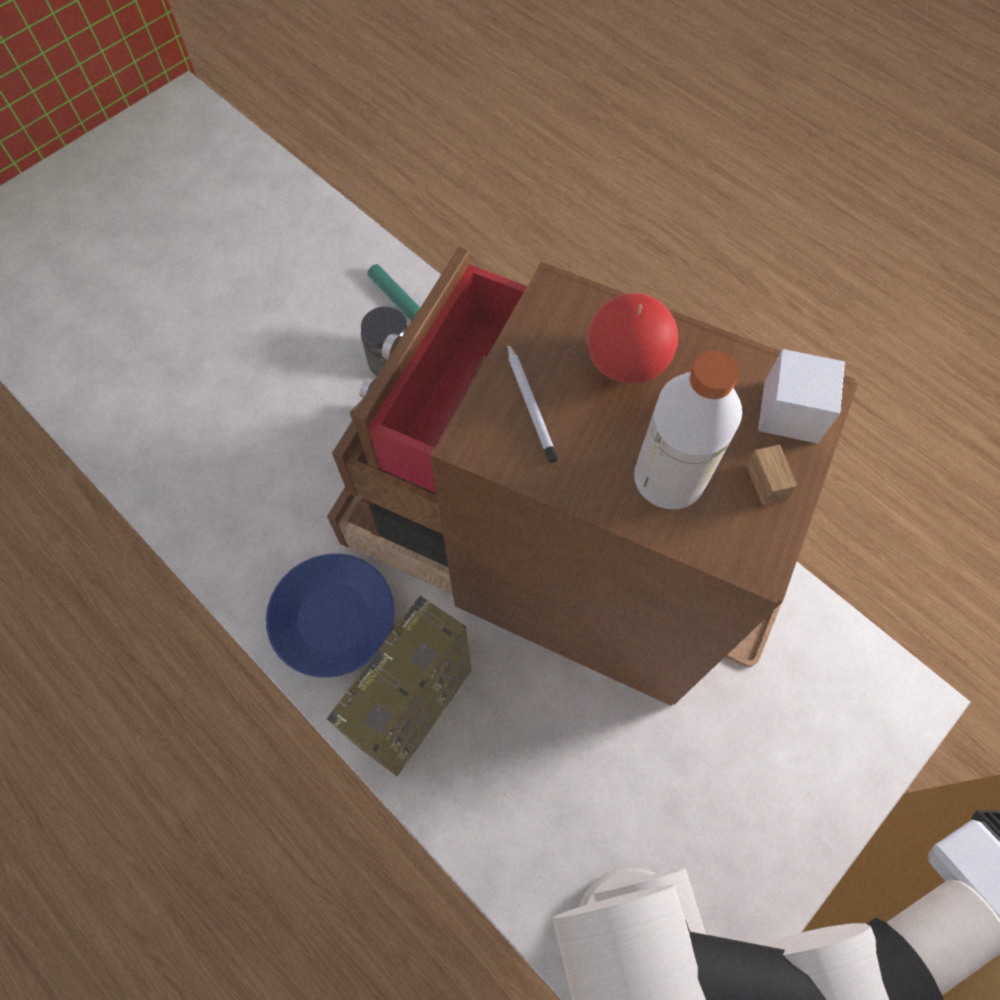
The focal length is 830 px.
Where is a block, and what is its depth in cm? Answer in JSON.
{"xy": [771, 475], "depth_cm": 66.1}
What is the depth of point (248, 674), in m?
1.81
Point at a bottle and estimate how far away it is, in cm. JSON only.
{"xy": [689, 432], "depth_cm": 57.3}
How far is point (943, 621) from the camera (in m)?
1.86
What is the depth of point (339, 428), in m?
1.21
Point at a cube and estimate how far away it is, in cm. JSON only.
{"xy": [801, 396], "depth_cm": 66.4}
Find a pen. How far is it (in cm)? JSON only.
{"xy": [532, 406], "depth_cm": 70.9}
